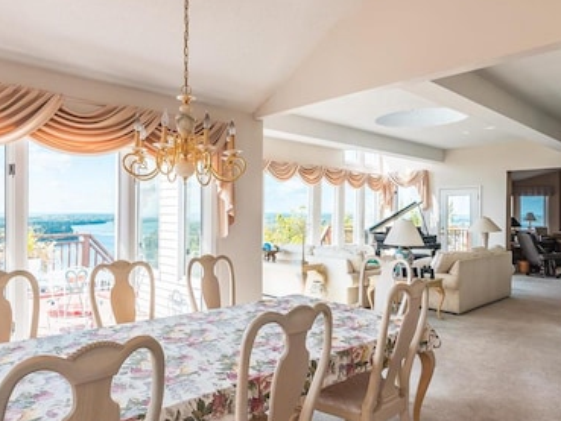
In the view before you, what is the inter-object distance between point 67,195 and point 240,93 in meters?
1.92

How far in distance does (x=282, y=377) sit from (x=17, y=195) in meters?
2.65

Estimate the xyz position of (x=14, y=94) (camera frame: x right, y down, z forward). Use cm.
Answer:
(-188, -81, 291)

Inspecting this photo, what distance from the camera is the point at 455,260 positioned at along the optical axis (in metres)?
5.84

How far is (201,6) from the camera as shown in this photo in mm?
3161

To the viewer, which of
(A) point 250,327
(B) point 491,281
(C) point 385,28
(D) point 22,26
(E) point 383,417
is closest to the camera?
(A) point 250,327

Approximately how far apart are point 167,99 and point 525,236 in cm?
875

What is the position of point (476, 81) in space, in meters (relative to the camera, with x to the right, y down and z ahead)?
(2.15, -1.42, 5.10)

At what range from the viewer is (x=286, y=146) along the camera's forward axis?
26.6 ft

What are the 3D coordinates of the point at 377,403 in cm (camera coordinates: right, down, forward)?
(47, 96, 212)

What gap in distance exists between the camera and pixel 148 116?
12.0ft

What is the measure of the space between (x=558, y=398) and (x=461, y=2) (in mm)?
2892

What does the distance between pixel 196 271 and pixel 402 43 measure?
2.73 metres

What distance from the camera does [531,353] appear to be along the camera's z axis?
14.2 feet

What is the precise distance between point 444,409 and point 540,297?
17.2 ft

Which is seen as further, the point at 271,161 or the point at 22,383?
the point at 271,161

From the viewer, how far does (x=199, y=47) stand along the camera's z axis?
3.53m

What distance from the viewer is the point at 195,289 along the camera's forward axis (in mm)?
4322

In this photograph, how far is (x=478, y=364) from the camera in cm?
397

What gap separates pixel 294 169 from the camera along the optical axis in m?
7.86

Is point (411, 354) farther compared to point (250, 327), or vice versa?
point (411, 354)

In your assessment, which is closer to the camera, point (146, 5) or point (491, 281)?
point (146, 5)

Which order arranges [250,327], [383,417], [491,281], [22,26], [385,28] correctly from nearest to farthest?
1. [250,327]
2. [383,417]
3. [22,26]
4. [385,28]
5. [491,281]
